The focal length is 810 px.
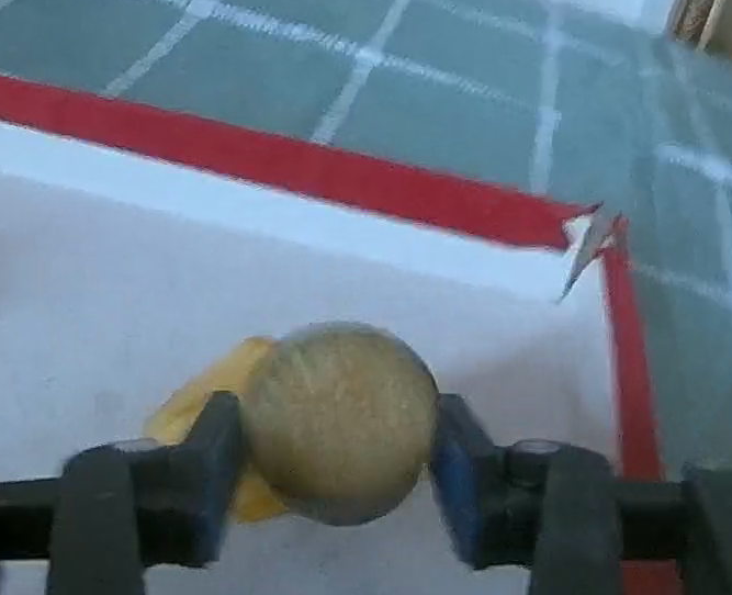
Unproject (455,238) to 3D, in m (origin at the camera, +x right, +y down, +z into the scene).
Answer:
(0.029, -0.019, 0.265)

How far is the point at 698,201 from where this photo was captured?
35.4 cm

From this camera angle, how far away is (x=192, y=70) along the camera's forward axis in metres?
0.346

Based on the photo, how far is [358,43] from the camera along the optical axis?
1.295 ft

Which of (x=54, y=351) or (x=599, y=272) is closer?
(x=54, y=351)

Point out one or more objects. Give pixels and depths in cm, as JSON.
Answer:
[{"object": "round tan longan", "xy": [340, 436], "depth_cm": 12.5}, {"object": "red box", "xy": [184, 124], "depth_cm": 25.4}]

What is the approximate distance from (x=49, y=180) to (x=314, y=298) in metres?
0.100

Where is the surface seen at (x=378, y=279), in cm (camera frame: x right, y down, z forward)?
(0.4, -0.6, 26.1)

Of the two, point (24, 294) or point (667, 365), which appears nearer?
point (24, 294)

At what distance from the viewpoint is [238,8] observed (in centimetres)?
39.4

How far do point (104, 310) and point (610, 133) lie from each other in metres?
0.265

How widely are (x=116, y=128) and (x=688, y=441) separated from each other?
20.8cm

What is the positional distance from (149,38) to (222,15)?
0.046 metres

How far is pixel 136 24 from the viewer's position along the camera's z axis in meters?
0.367

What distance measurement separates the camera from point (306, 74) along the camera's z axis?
362 millimetres

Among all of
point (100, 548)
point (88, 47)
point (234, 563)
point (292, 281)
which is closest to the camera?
point (100, 548)

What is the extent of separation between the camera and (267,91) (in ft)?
1.128

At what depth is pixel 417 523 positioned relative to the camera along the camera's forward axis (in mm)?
197
